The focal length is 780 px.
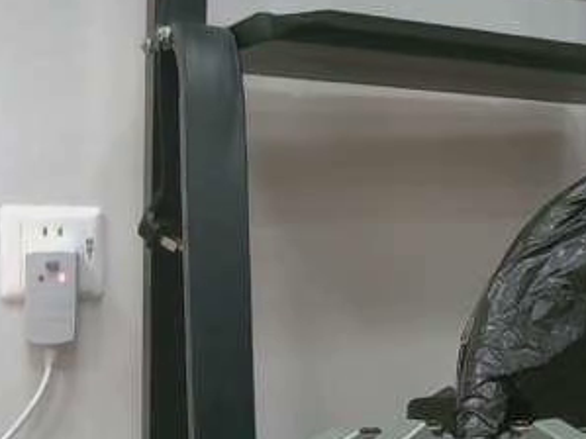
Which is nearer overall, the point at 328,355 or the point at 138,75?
the point at 138,75

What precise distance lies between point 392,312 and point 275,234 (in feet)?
0.541

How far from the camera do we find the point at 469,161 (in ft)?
2.867

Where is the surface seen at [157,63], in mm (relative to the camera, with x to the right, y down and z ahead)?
(-102, -121, 627)

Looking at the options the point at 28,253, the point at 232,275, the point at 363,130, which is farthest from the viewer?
the point at 363,130

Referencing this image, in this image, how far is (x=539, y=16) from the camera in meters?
0.883

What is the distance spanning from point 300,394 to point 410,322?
5.80 inches

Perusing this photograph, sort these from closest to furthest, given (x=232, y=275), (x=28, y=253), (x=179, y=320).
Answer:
1. (x=232, y=275)
2. (x=179, y=320)
3. (x=28, y=253)

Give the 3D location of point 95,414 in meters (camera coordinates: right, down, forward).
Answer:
(-0.188, 0.189, 0.784)

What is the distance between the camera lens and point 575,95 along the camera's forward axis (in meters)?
0.737

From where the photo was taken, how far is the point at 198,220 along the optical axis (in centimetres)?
51.3

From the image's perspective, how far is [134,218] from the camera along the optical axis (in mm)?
774

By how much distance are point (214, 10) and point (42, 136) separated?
19.9cm

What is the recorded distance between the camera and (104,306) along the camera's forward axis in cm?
77.6

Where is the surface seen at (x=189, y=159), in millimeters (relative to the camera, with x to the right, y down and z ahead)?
(-65, -38, 515)

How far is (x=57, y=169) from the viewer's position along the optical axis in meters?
0.751

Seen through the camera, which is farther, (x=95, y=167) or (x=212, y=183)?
(x=95, y=167)

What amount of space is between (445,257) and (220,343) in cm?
43.0

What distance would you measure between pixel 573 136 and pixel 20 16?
0.613 meters

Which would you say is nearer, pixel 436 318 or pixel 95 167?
pixel 95 167

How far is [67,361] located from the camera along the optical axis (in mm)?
771

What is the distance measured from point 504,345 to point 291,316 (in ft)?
2.159

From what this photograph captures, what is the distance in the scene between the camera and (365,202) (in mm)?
841
